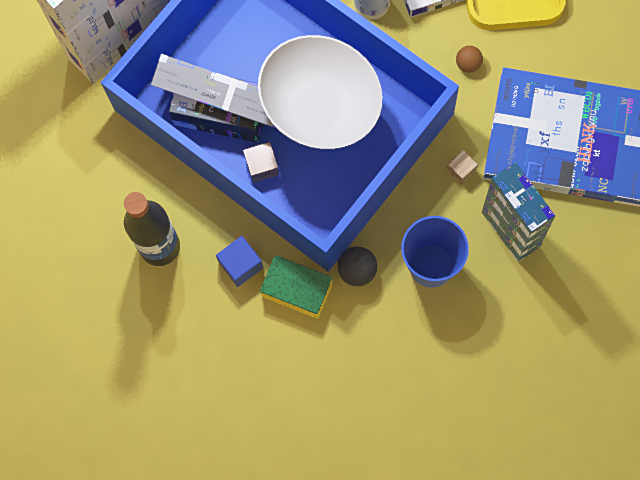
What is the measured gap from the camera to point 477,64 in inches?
83.99

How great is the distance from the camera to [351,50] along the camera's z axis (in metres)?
2.058

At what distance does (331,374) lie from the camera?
6.760ft

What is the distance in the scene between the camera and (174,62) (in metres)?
2.073

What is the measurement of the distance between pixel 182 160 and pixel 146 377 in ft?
1.048

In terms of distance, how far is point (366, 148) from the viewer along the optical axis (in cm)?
213.7

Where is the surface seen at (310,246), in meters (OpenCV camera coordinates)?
(-0.013, 0.009, 2.020)

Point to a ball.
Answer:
(357, 266)

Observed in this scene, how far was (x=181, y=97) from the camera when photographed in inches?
82.66

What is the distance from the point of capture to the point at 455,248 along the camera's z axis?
2052mm

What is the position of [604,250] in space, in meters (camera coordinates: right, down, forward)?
(0.406, 0.015, 2.092)

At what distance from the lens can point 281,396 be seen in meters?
2.055

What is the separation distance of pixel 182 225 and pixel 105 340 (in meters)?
0.198

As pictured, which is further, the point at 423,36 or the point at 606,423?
the point at 423,36

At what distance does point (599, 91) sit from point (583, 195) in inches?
6.03

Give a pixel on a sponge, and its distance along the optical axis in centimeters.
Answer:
(296, 286), 205.3 centimeters

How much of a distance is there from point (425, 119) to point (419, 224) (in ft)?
0.478
